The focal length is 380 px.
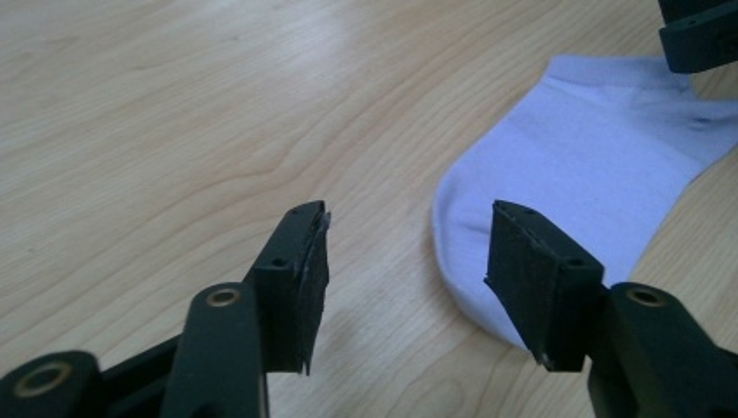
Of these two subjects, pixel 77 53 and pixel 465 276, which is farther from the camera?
pixel 77 53

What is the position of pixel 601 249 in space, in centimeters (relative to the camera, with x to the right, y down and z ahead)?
(9.3, 1.6, 15.1)

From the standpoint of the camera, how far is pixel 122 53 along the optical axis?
21.6 cm

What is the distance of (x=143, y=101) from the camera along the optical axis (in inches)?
7.74

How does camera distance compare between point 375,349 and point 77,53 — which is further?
point 77,53

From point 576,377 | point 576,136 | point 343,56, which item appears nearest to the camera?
point 576,377

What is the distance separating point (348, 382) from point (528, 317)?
7.3 centimetres

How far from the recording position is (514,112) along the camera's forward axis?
19.0 centimetres

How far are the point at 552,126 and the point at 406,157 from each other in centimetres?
7.5

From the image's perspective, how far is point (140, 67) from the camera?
0.21m

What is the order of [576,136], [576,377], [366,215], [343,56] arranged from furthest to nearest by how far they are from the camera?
1. [343,56]
2. [576,136]
3. [366,215]
4. [576,377]

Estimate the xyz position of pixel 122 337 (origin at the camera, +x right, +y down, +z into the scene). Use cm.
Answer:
(-9.1, 4.7, 13.8)

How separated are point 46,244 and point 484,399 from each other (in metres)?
0.18

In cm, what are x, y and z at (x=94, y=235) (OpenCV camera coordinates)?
(-11.6, 1.1, 15.8)

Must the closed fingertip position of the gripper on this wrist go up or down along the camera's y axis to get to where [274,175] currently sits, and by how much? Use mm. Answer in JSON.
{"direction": "up", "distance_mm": 23}

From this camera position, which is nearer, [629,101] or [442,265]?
[442,265]

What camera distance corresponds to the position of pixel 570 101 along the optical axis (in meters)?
0.19

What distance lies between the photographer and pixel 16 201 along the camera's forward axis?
166 mm

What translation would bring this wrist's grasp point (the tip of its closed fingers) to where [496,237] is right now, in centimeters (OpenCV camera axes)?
(2.3, 0.0, -1.6)

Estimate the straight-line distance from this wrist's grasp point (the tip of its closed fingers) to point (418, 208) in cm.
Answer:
5.3

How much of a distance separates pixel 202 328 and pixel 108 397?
0.02m

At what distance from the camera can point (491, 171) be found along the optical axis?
0.17 m

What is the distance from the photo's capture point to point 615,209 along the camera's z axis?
16.1cm

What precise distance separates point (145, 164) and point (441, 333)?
0.500 ft

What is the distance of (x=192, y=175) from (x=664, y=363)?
6.96 inches

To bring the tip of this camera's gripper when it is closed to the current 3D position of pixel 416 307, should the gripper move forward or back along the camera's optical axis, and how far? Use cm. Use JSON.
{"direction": "forward", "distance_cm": 3.0}

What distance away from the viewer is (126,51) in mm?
217
